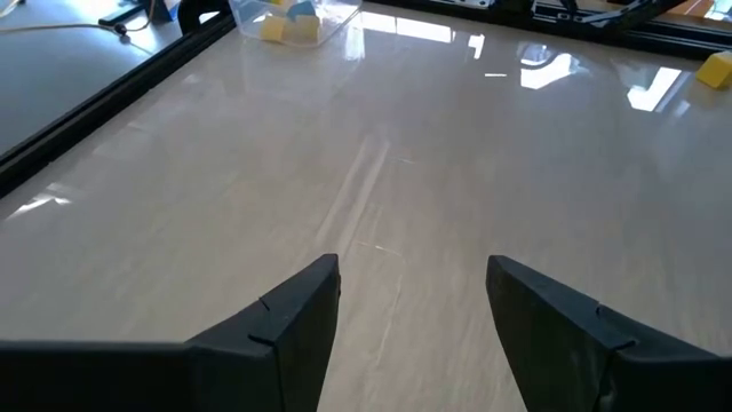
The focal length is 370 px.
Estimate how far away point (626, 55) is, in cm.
49.7
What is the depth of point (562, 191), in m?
0.327
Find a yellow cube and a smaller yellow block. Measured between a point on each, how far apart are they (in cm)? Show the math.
Yellow cube: pixel (715, 72), depth ≈ 44.6 cm
Smaller yellow block: pixel (272, 24), depth ≈ 46.7 cm
Offset across the image ≈ 54.8 cm
Depth offset = 46.7 − 44.6 = 2.1 cm
Straight-line distance = √(offset across the image² + depth offset²) = √(54.8² + 2.1²) = 54.8 cm
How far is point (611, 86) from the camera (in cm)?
44.5
